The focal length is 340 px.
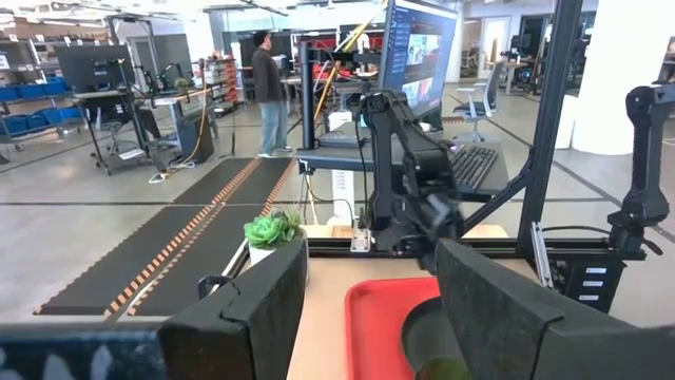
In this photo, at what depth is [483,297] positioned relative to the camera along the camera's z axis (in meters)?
0.08

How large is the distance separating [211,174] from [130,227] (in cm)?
126.9

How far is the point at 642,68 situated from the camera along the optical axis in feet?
11.93

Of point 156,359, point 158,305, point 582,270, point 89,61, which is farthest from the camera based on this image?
point 89,61

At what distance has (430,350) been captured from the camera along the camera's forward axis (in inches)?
23.70

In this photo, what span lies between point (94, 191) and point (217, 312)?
15.580 feet

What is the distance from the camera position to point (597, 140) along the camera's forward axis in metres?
4.12

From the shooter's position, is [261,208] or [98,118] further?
[98,118]

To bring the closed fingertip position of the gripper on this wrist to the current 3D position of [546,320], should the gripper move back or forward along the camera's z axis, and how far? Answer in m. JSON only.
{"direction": "back", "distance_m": 0.050}

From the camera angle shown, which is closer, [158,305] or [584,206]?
[158,305]

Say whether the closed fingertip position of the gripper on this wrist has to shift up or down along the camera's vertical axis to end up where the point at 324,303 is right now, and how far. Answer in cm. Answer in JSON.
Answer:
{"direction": "down", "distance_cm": 21.3}

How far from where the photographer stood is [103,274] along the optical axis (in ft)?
8.02

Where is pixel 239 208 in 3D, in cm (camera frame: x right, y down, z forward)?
(-97.3, 13.1, 330.0)

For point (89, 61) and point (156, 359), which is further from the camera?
point (89, 61)

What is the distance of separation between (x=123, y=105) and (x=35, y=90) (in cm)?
180.0

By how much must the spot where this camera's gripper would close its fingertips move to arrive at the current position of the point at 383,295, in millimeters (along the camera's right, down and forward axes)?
(81, 196, 626)

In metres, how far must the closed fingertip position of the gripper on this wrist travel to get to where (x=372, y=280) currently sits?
0.68

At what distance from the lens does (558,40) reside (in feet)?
2.14

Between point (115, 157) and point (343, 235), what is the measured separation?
5.03m

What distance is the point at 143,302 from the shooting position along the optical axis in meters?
2.15

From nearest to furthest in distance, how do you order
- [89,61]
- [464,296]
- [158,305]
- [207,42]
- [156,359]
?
[156,359] → [464,296] → [158,305] → [89,61] → [207,42]

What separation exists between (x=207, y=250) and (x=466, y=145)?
81.47 inches

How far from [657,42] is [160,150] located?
6010 millimetres

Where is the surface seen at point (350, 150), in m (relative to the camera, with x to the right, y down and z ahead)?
(0.040, -0.182, 1.405)

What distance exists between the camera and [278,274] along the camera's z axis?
0.08m

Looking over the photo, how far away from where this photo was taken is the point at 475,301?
3.16 inches

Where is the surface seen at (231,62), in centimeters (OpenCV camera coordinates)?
(-185.4, -223.6, 577.6)
